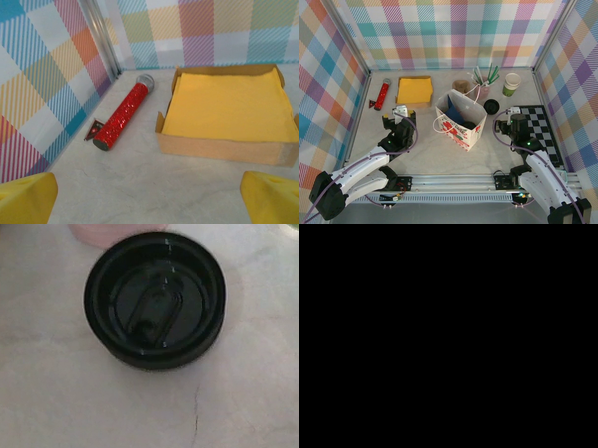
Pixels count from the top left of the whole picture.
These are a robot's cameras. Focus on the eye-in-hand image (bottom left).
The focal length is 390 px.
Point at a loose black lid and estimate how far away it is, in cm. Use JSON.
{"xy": [156, 300], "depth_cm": 26.4}
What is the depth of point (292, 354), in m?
0.278
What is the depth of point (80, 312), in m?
0.294
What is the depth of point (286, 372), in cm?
27.1
